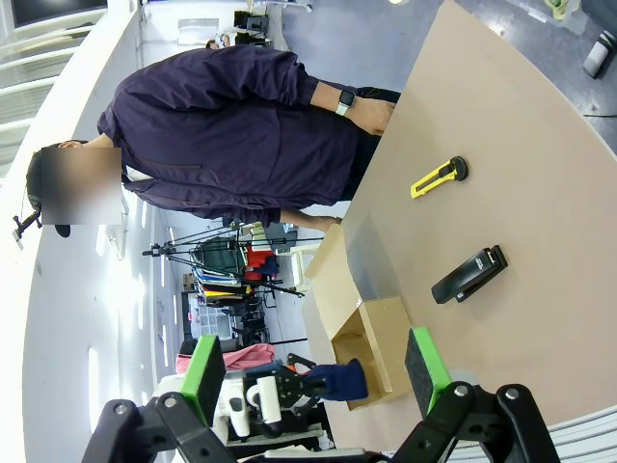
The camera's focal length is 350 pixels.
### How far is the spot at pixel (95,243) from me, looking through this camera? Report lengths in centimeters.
It's about 368.3 centimeters away.

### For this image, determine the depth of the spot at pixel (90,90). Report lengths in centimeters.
I'd say 280.1 centimeters.

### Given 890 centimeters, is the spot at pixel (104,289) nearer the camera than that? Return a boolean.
True

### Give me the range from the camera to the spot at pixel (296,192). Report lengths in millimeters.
881 millimeters from the camera.

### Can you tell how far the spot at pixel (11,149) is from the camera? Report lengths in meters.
Close to 2.781 meters.

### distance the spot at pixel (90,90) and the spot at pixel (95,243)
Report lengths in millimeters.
They're about 1816 millimeters apart.

